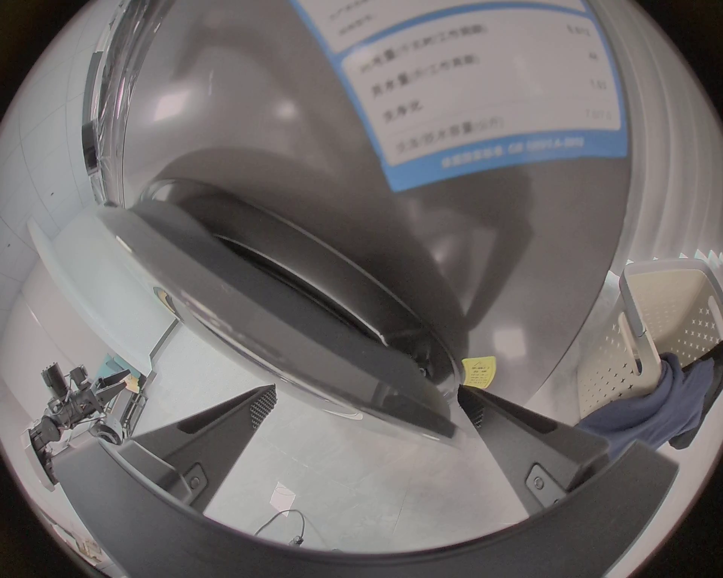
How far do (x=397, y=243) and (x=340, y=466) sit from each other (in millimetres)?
679

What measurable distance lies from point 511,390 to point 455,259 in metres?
0.13

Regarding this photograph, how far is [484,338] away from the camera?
8.4 cm

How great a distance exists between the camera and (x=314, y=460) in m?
0.50

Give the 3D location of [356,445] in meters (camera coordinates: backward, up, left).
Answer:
(-0.497, -0.472, 0.015)

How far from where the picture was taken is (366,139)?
41 mm

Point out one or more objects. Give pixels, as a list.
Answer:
- cable (303,520)
- dark blue garment (656,414)
- cream perforated laundry basket (670,317)

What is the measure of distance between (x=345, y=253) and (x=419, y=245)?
0.03 metres

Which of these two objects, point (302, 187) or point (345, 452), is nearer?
point (302, 187)

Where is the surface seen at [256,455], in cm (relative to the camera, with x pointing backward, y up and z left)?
(-56.9, -65.8, 41.6)

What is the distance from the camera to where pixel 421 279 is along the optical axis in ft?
0.23

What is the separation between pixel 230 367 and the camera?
994 mm

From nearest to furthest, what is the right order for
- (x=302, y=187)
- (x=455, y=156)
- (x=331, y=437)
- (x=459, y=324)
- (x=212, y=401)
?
(x=455, y=156)
(x=302, y=187)
(x=459, y=324)
(x=331, y=437)
(x=212, y=401)

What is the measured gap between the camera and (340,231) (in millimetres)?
67

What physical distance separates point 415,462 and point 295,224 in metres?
0.61

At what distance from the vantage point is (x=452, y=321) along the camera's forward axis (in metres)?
0.08

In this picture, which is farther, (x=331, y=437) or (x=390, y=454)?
(x=331, y=437)

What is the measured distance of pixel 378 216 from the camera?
5.8cm
